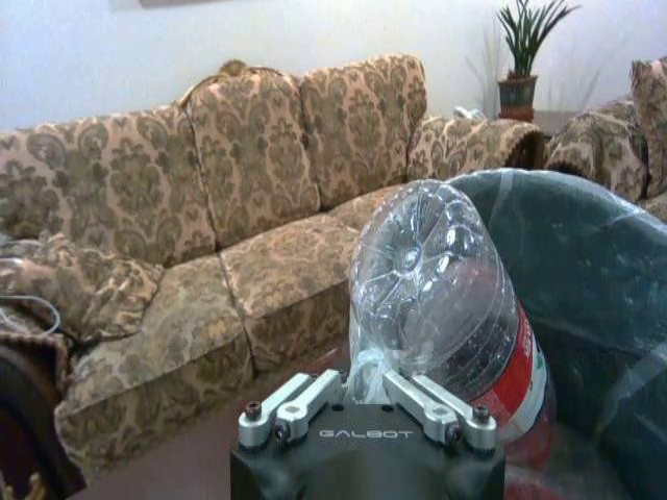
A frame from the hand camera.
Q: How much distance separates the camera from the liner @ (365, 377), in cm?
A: approx. 17.5 centimetres
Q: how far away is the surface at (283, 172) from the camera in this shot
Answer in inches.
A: approx. 65.1 inches
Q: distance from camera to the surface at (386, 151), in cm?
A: approx. 184.7 centimetres
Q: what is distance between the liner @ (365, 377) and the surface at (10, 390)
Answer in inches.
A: approx. 44.4 inches
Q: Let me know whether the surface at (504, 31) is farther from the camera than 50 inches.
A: yes
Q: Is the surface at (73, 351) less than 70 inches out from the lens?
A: yes
